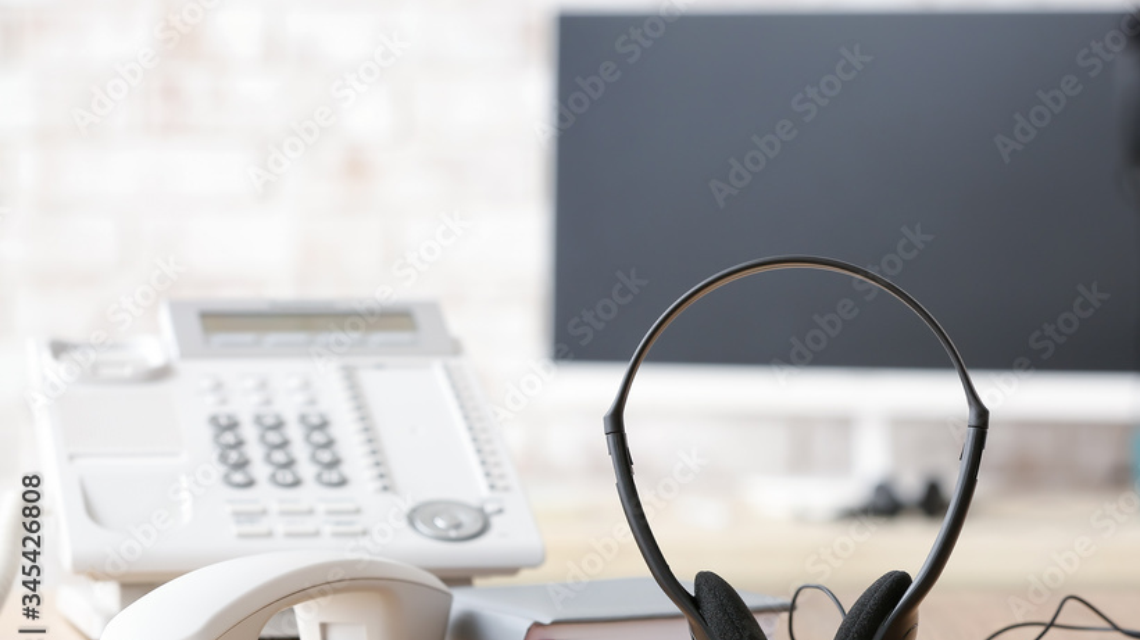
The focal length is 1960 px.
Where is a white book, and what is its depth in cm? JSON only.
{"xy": [582, 628], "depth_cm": 82.5}
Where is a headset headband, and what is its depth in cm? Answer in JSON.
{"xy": [953, 514], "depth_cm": 75.8}
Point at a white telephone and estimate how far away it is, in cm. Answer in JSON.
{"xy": [272, 447], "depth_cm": 91.9}
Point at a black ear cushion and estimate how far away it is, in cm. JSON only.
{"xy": [861, 630], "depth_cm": 77.7}
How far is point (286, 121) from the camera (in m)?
1.99
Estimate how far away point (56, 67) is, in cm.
198.8
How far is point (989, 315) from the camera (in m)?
1.74
